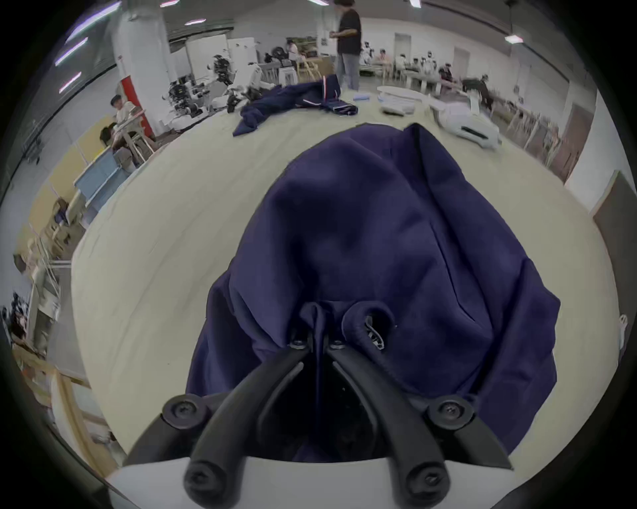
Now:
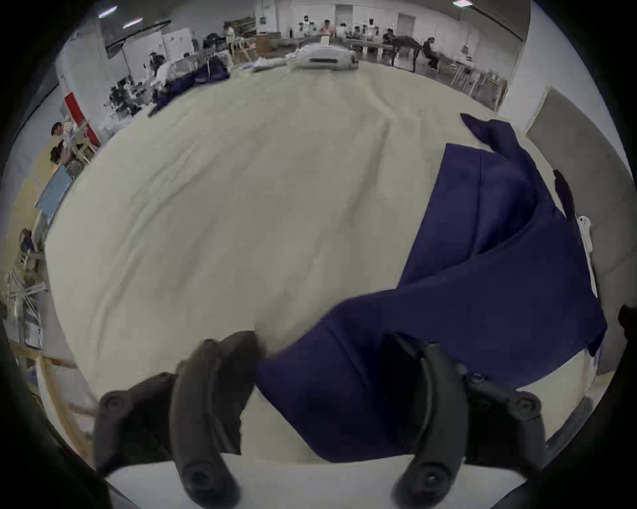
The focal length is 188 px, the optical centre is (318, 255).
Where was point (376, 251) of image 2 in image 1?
out of view
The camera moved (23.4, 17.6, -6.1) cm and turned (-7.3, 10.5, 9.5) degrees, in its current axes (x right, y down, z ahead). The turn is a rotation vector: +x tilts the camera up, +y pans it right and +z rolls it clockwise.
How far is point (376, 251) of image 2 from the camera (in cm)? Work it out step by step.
Same point in image 1: out of view, so can't triangulate
Depth by eye ≈ 14.7 cm
